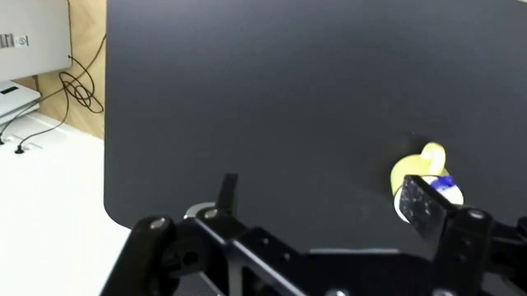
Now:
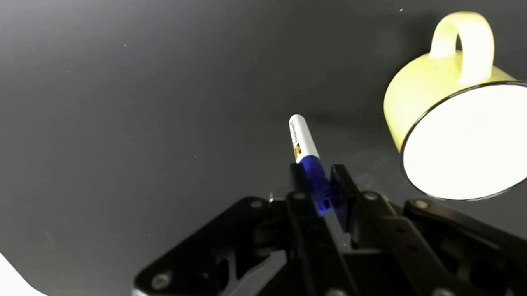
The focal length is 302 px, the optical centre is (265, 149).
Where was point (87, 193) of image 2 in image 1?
[196, 159]
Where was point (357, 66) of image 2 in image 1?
[384, 148]
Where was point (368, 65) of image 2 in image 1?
[389, 149]
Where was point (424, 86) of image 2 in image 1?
[413, 168]
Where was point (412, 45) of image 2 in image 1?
[414, 148]
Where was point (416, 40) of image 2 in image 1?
[416, 146]
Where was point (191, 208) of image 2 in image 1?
[255, 191]
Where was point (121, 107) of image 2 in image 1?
[252, 121]
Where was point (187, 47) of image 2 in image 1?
[305, 107]
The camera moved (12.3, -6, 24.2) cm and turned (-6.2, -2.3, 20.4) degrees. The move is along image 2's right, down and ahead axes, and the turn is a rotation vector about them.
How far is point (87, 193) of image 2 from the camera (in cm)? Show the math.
In image 1: (196, 159)
Lens distortion: small
Corrected for the turn = (196, 159) rotated by (6.2, 2.3, -20.4) degrees = (211, 148)
Shift in x = 211 − 87 = 124 px
Pixels from centre = 211 − 265 = -54 px
Depth = (focal length × move right − pixels from centre × move ahead) / shift = (302 × 12.3 − (-54) × 24.2) / 124 = (3714.6 − (-1306.8)) / 124 = 5021.4 / 124 = 40.5 cm
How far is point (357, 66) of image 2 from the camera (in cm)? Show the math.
In image 1: (384, 148)
Lens distortion: small
Corrected for the turn = (384, 148) rotated by (6.2, 2.3, -20.4) degrees = (386, 71)
Shift in x = 386 − 357 = 29 px
Pixels from centre = 386 − 265 = 121 px
Depth = (focal length × move right − pixels from centre × move ahead) / shift = (302 × 12.3 − 121 × 24.2) / 29 = (3714.6 − 2928.2) / 29 = 786.4 / 29 = 27.1 cm
